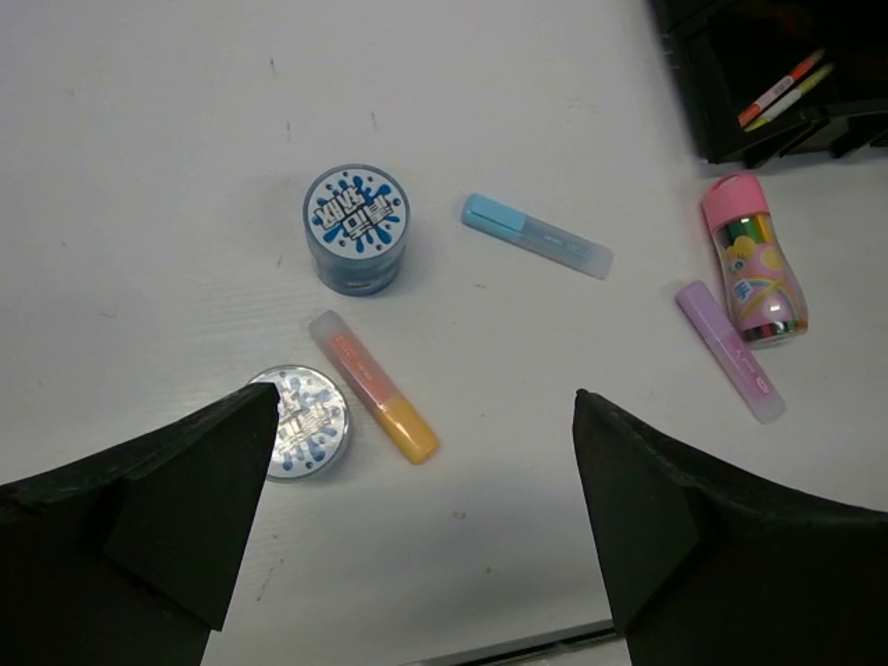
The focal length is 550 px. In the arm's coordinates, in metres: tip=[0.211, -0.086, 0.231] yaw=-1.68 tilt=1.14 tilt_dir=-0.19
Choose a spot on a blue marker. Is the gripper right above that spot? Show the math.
Blue marker: pixel (489, 215)
Going straight down, the gripper lands at: (379, 446)
Gap right in the image ~ 0.072 m
Gap up in the image ~ 0.163 m
Image right, in the arm's axes = (cos(yaw), sin(yaw)) = (cos(-1.68), sin(-1.68)) = (-0.109, -0.994)
Image up, in the arm's axes = (-sin(yaw), cos(yaw)) = (0.994, -0.109)
Move = gap right * image right + gap up * image up = 0.072 * (-0.109, -0.994) + 0.163 * (0.994, -0.109) = (0.154, -0.089) m
New position = tip + move = (0.211, -0.086) + (0.154, -0.089) = (0.365, -0.175) m
Distance to move = sqrt(0.154**2 + (-0.089)**2) = 0.178 m
Lined up (within 0.02 m)? 0.178 >= 0.02, so no
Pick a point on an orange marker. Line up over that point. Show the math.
Orange marker: pixel (340, 346)
Going straight down, the gripper lands at: (379, 446)
Gap right in the image ~ -0.029 m
Gap up in the image ~ 0.063 m
Image right, in the arm's axes = (cos(yaw), sin(yaw)) = (cos(-1.68), sin(-1.68)) = (-0.109, -0.994)
Image up, in the arm's axes = (-sin(yaw), cos(yaw)) = (0.994, -0.109)
Move = gap right * image right + gap up * image up = -0.029 * (-0.109, -0.994) + 0.063 * (0.994, -0.109) = (0.066, 0.022) m
New position = tip + move = (0.211, -0.086) + (0.066, 0.022) = (0.277, -0.064) m
Distance to move = sqrt(0.066**2 + 0.022**2) = 0.070 m
Lined up to begin with (within 0.02 m)? 0.070 >= 0.02, so no
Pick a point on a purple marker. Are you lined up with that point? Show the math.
Purple marker: pixel (695, 299)
Going straight down, the gripper lands at: (379, 446)
Gap right in the image ~ 0.230 m
Gap up in the image ~ 0.109 m
Image right, in the arm's axes = (cos(yaw), sin(yaw)) = (cos(-1.68), sin(-1.68)) = (-0.109, -0.994)
Image up, in the arm's axes = (-sin(yaw), cos(yaw)) = (0.994, -0.109)
Move = gap right * image right + gap up * image up = 0.230 * (-0.109, -0.994) + 0.109 * (0.994, -0.109) = (0.083, -0.241) m
New position = tip + move = (0.211, -0.086) + (0.083, -0.241) = (0.294, -0.327) m
Distance to move = sqrt(0.083**2 + (-0.241)**2) = 0.255 m
Lined up (within 0.02 m)? 0.255 >= 0.02, so no
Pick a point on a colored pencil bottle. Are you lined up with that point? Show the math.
Colored pencil bottle: pixel (766, 299)
Going straight down, the gripper lands at: (379, 446)
Gap right in the image ~ 0.268 m
Gap up in the image ~ 0.103 m
Image right, in the arm's axes = (cos(yaw), sin(yaw)) = (cos(-1.68), sin(-1.68)) = (-0.109, -0.994)
Image up, in the arm's axes = (-sin(yaw), cos(yaw)) = (0.994, -0.109)
Move = gap right * image right + gap up * image up = 0.268 * (-0.109, -0.994) + 0.103 * (0.994, -0.109) = (0.073, -0.278) m
New position = tip + move = (0.211, -0.086) + (0.073, -0.278) = (0.284, -0.364) m
Distance to move = sqrt(0.073**2 + (-0.278)**2) = 0.287 m
Lined up (within 0.02 m)? 0.287 >= 0.02, so no
